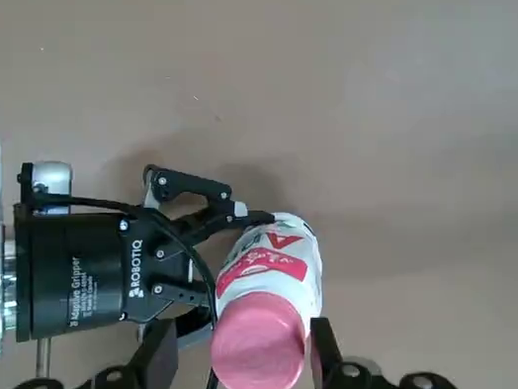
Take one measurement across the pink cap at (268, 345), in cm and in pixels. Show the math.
Actual size ≈ 3.3 cm
Edge pixels: (212, 345), (303, 345)
Apparent size = 303 - 212 = 91 px
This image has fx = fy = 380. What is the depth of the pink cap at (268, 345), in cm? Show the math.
Depth = focal length · actual size / apparent size = 380 · 3.3 / 91 = 13.8 cm
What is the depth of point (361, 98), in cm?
32.9
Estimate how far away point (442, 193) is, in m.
0.332
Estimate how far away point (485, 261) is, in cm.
33.5
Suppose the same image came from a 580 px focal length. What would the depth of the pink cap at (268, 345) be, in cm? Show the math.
Depth = focal length · actual size / apparent size = 580 · 3.3 / 91 = 21.0 cm
